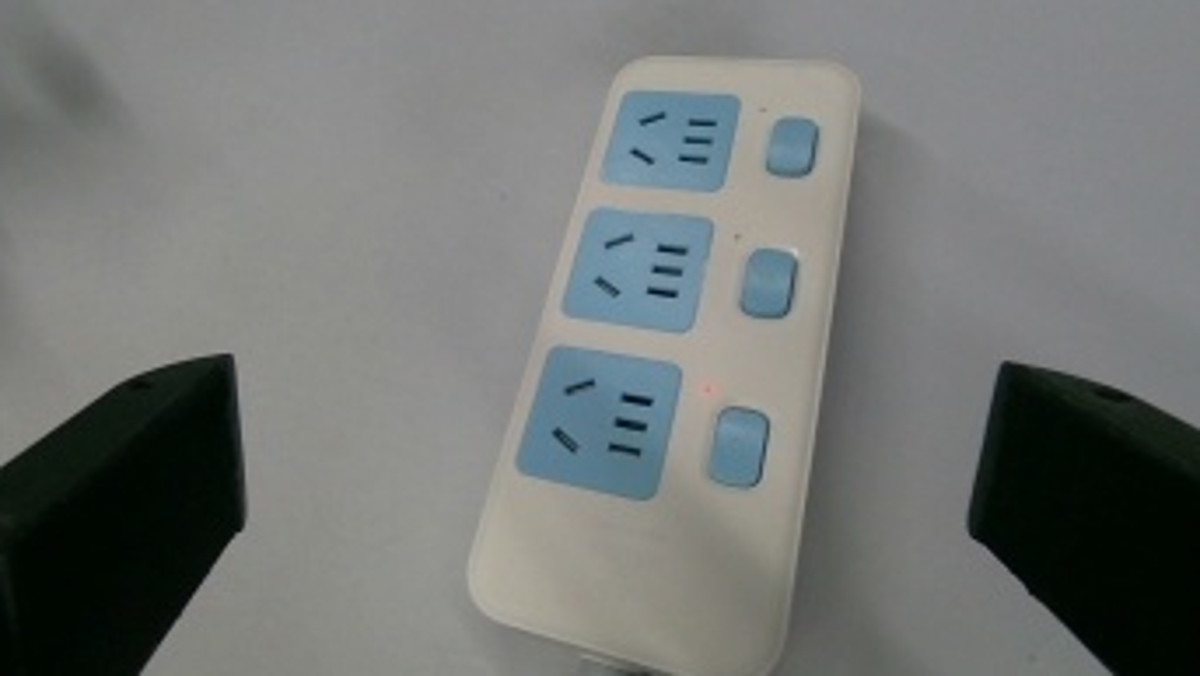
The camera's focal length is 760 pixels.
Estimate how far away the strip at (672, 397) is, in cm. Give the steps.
Physical size ≈ 6.8 cm
Opposite edges: (526, 377), (817, 417)
Apparent size = √((817 − 526)² + (417 − 377)²) = 294 px
Distance = focal length × physical size / apparent size = 760 × 6.8 / 294 = 17.6 cm
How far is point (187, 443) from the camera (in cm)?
8.1
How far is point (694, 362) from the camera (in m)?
0.181
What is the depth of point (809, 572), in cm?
18.0
